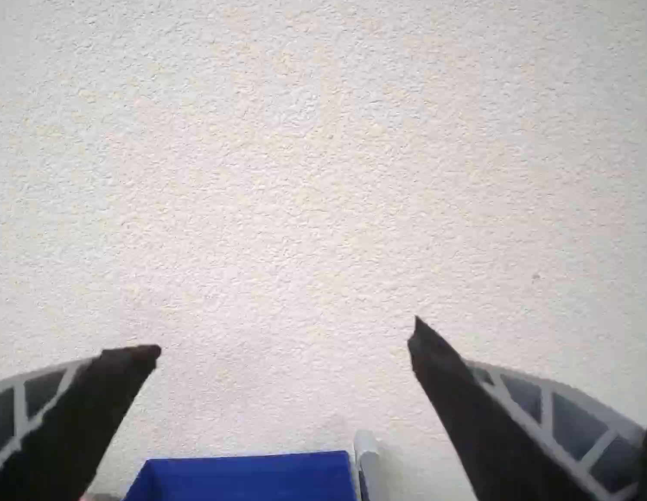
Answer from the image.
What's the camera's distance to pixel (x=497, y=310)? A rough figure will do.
I'd say 32 cm.
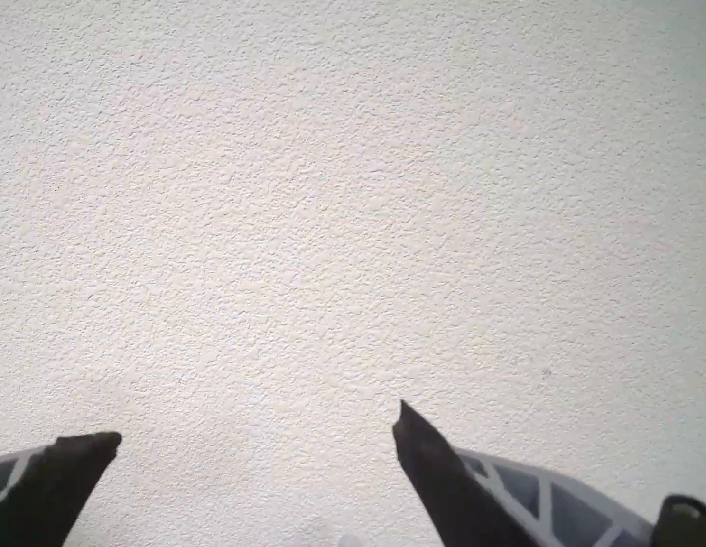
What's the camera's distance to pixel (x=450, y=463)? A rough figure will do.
I'd say 9 cm.
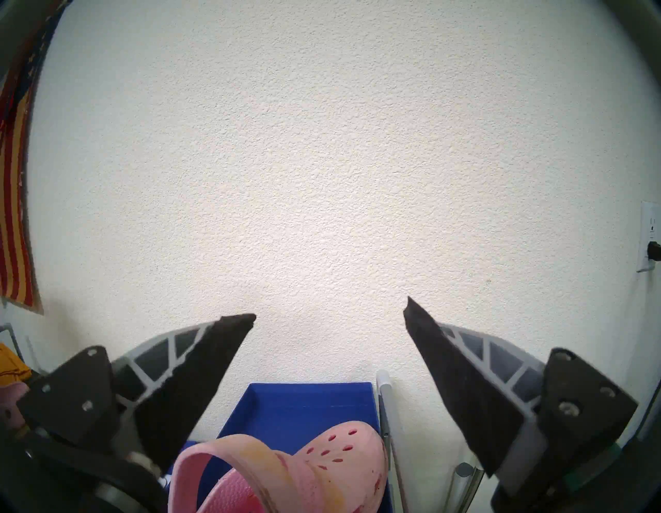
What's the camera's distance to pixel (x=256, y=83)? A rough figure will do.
I'd say 28 cm.
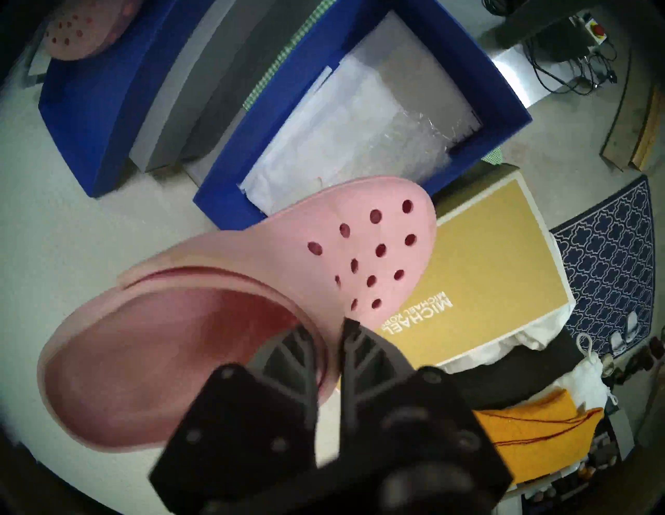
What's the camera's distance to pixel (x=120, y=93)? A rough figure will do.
I'd say 20 cm.
